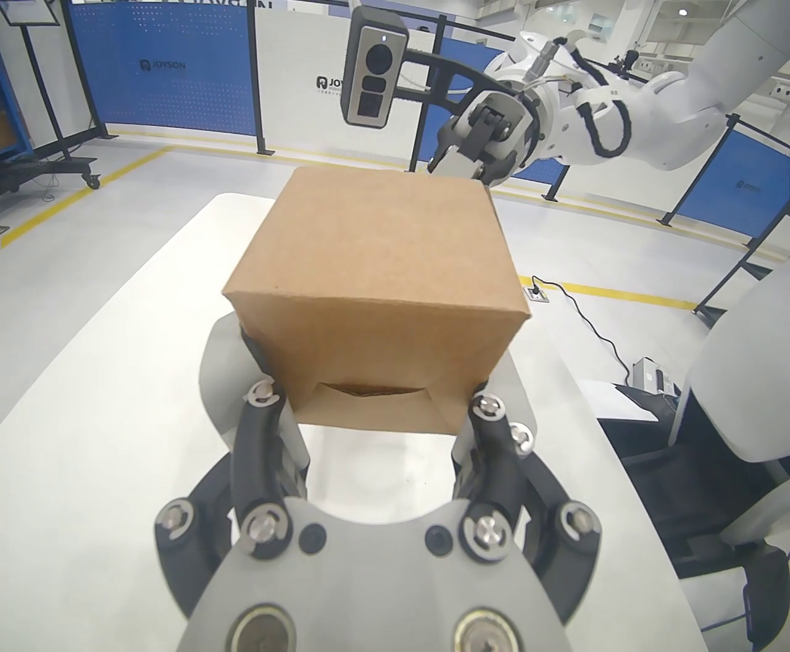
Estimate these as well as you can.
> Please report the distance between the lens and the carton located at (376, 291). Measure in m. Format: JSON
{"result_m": 0.08}
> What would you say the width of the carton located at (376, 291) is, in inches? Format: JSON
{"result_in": 3}
